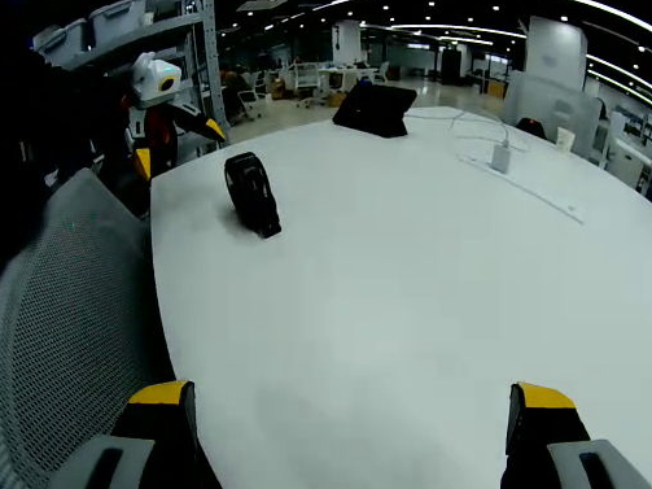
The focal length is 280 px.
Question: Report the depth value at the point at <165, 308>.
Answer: It's about 25.1 centimetres away.

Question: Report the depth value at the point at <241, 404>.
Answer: It's about 17.3 centimetres away.

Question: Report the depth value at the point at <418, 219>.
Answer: It's about 33.7 centimetres away.

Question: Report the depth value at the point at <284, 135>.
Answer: It's about 67.1 centimetres away.

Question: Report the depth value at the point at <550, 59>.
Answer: It's about 279.9 centimetres away.

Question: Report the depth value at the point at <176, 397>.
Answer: It's about 8.6 centimetres away.

